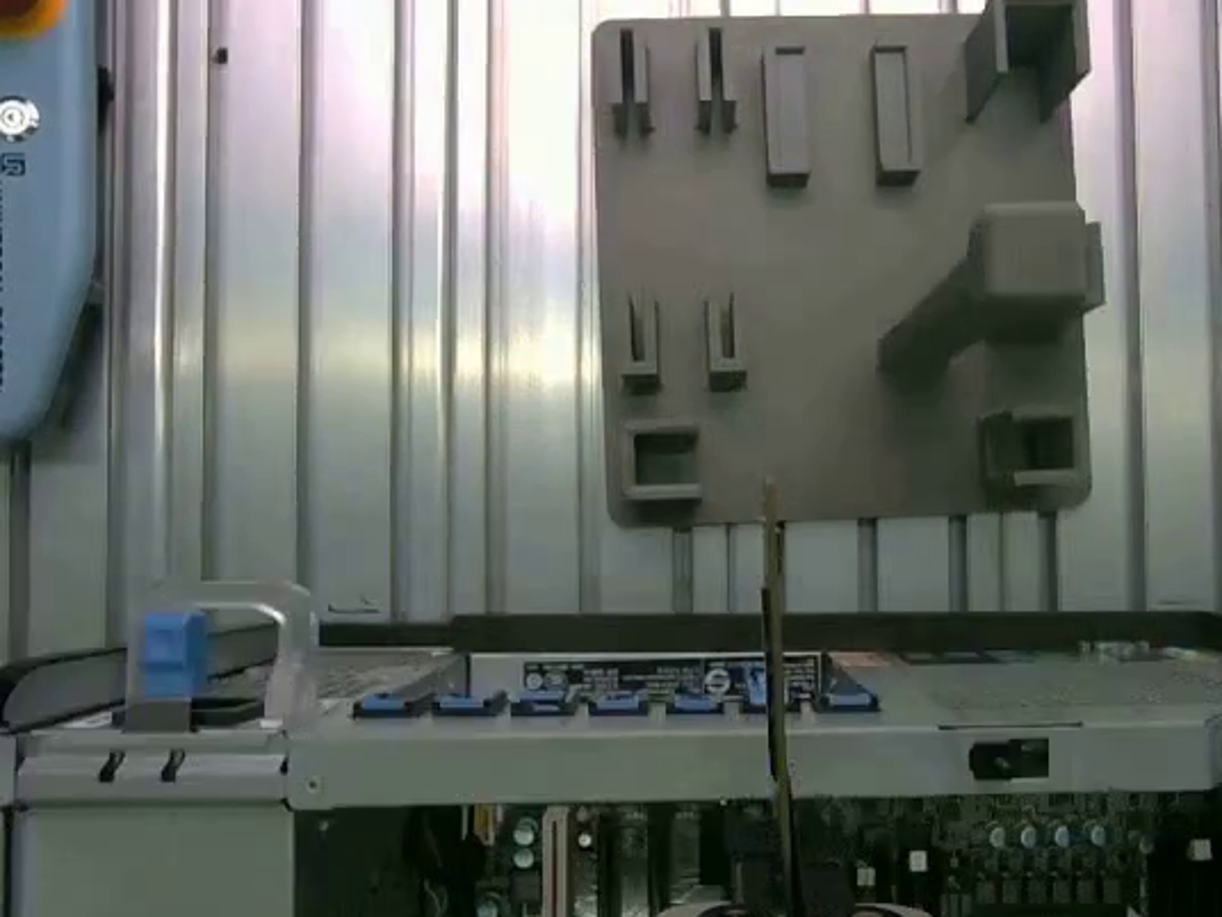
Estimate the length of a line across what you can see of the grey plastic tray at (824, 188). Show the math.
True span ≈ 21.4 cm
Opposite edges: (839, 20), (860, 517)
Span in pixels = √((860 - 839)² + (517 - 20)²) = 497 px
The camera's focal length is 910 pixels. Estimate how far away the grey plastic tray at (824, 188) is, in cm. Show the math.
Distance from the camera = focal length × true span / span in pixels = 910 × 21.4 / 497 = 39.2 cm
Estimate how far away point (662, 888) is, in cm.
36.2
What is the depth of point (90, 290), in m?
0.354
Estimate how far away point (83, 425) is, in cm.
37.6
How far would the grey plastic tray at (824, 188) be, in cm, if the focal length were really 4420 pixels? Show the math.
Distance from the camera = focal length × true span / span in pixels = 4420 × 21.4 / 497 = 190.3 cm
